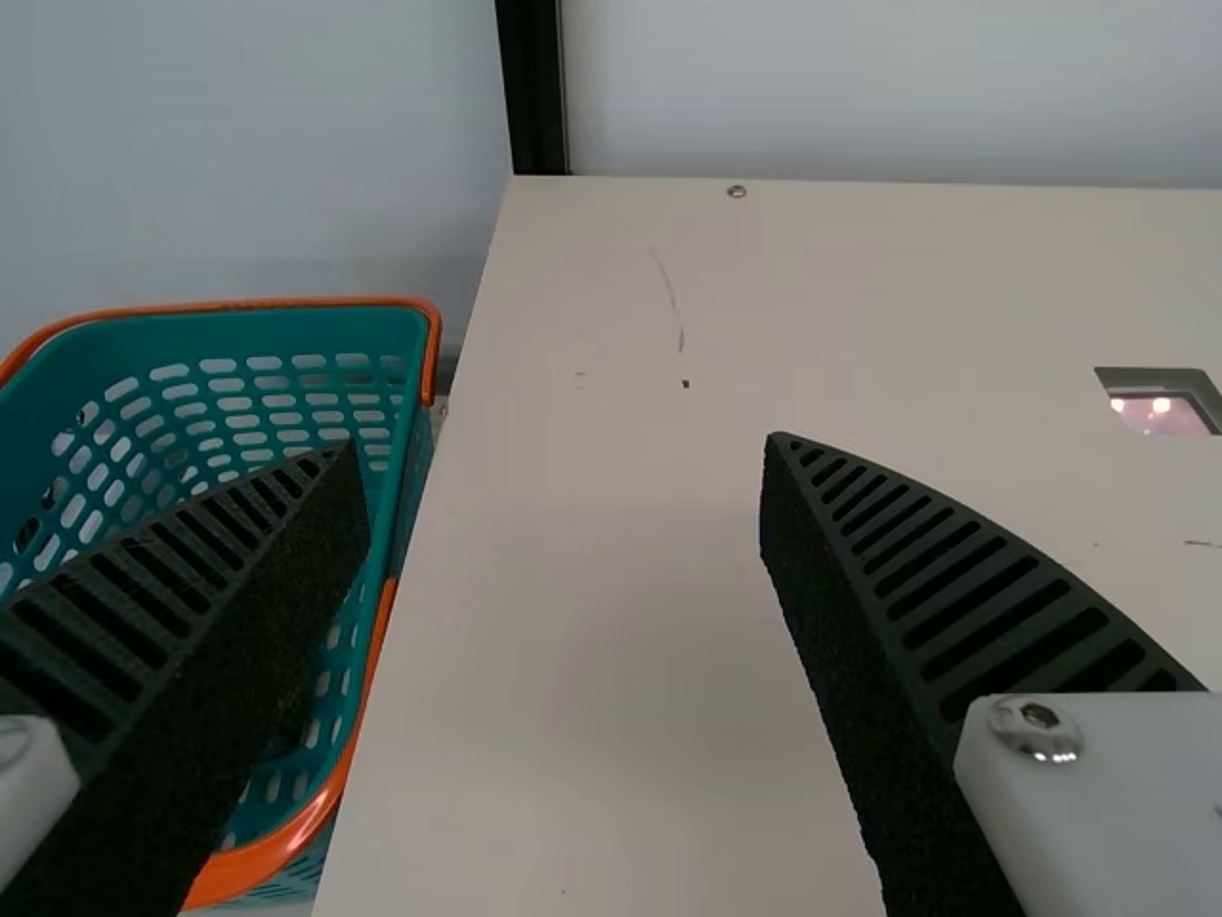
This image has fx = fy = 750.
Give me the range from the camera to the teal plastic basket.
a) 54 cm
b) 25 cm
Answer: a) 54 cm
